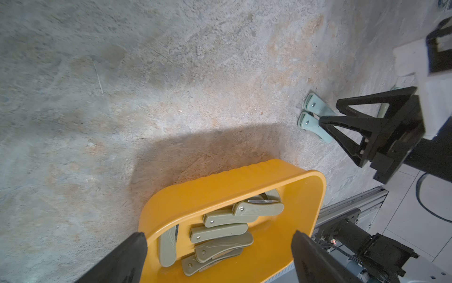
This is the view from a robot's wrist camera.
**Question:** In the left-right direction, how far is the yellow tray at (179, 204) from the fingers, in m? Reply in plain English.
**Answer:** The horizontal offset in the image from the tool tip to the yellow tray at (179, 204) is 0.035 m to the left.

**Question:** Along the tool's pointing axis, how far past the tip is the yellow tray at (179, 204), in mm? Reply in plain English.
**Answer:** The forward offset of the yellow tray at (179, 204) from the gripper's fingertips along the gripper's axis is 40 mm.

